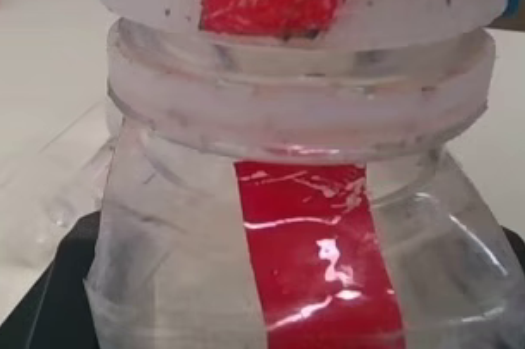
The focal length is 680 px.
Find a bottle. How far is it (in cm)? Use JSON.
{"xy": [308, 298], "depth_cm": 5.9}
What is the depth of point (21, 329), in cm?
6.8
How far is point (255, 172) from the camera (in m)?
0.062
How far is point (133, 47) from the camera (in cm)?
6.4
